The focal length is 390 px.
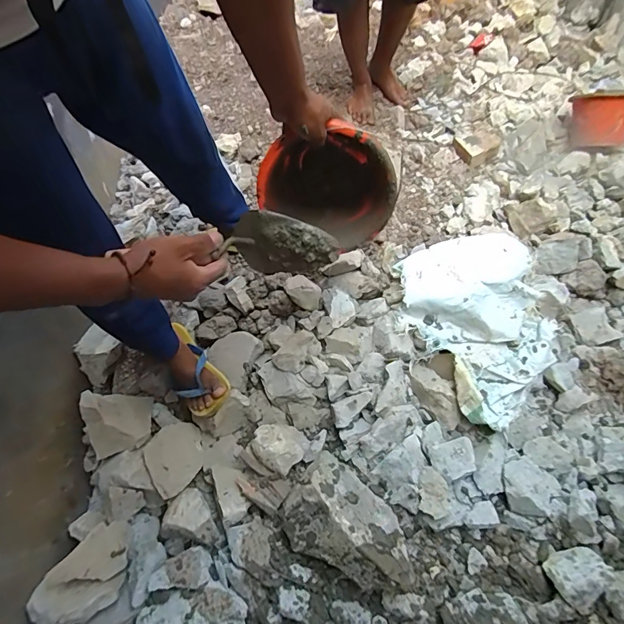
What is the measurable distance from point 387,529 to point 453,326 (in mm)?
523

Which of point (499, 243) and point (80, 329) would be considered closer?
point (80, 329)

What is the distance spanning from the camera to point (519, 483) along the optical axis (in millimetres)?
904

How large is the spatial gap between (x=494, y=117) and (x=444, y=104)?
199 millimetres

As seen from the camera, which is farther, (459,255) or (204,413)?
(459,255)

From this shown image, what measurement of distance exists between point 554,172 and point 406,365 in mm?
948

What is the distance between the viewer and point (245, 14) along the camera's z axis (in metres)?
0.428

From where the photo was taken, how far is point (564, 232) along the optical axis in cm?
121.9

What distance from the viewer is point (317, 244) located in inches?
19.33

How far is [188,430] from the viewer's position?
1015mm

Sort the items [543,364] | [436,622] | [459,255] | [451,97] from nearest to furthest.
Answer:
[436,622] → [543,364] → [459,255] → [451,97]

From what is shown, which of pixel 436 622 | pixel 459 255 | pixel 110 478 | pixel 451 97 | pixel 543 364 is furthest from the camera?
pixel 451 97

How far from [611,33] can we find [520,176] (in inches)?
47.28

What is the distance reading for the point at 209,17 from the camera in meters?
1.806

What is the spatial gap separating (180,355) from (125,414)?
0.191m

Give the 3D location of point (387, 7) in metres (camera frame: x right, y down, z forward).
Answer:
(0.249, -0.997, 1.283)

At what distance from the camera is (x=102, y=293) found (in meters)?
0.413

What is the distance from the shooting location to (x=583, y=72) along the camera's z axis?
175.2cm

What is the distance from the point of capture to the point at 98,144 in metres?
1.160

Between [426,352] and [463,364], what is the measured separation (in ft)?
0.336

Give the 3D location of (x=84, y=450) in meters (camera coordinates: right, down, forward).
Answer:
(-0.598, 0.364, 1.029)

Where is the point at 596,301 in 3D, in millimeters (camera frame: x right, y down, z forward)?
(871, -32, 1198)

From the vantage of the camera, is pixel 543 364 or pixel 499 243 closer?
pixel 543 364
